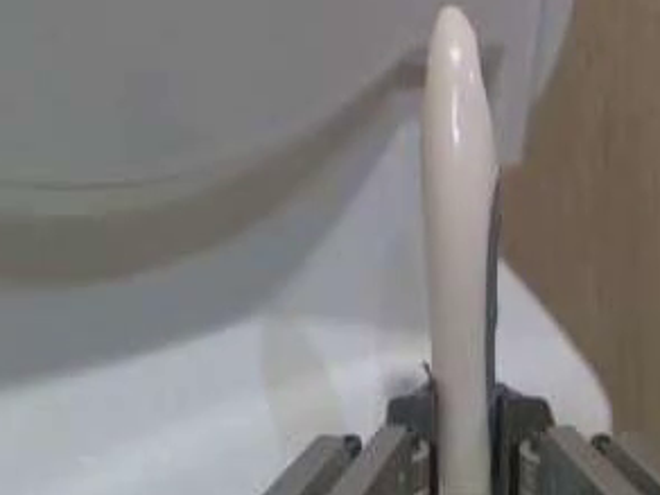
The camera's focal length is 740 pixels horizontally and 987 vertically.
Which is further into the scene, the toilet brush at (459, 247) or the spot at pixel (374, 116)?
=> The spot at pixel (374, 116)
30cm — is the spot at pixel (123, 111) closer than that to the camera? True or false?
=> True
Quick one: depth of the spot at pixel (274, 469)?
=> ~26.5cm
